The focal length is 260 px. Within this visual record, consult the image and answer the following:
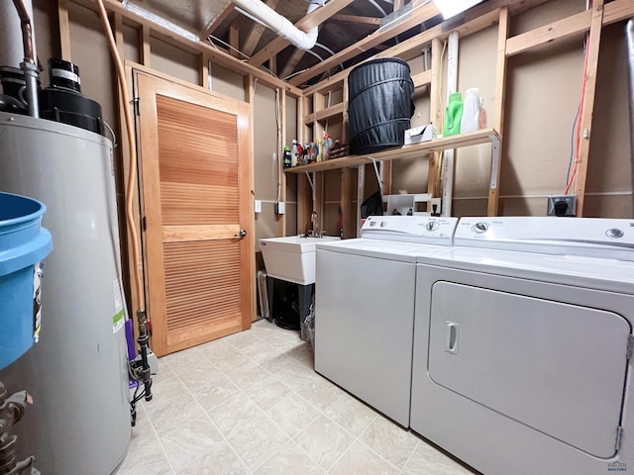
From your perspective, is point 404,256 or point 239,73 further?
point 239,73

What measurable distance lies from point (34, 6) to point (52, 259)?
1869 millimetres

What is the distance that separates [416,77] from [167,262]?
254cm

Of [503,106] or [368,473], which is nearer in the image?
[368,473]

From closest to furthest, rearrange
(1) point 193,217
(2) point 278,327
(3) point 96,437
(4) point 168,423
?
(3) point 96,437, (4) point 168,423, (1) point 193,217, (2) point 278,327

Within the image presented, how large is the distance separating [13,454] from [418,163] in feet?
8.58

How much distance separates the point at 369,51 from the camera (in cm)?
254

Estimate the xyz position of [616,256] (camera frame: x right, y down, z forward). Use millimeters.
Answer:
(1314, 85, 1141)

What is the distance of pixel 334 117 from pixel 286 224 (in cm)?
130

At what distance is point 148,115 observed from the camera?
6.32 ft

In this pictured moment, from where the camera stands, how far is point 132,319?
1.99 meters

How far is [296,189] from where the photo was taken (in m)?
3.13

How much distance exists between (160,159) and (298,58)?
1.80m

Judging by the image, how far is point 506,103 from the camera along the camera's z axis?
1.83 meters

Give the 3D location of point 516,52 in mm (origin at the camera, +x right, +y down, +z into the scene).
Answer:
(1324, -1226, 1726)

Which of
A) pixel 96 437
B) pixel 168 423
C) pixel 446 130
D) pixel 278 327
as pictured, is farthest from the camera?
pixel 278 327

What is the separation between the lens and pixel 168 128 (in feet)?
6.66

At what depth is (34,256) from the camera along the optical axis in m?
0.52

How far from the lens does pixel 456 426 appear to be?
3.90ft

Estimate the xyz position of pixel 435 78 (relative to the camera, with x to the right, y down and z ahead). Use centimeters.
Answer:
(93, -125, 204)

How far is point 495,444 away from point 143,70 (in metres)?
3.02

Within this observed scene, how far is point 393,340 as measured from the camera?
138 cm

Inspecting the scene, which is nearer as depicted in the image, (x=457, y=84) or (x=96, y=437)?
(x=96, y=437)
